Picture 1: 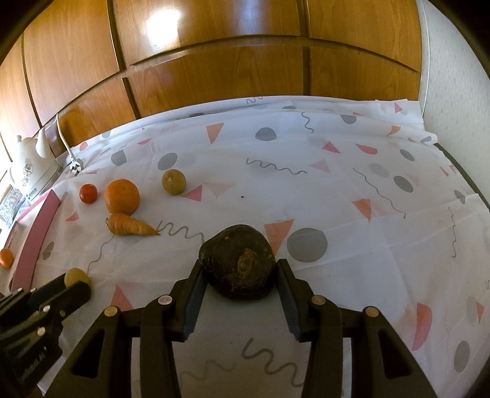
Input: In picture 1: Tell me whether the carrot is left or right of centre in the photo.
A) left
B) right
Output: A
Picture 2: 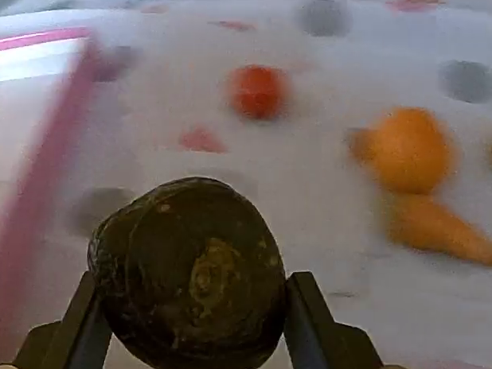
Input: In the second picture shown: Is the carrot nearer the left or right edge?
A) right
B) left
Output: A
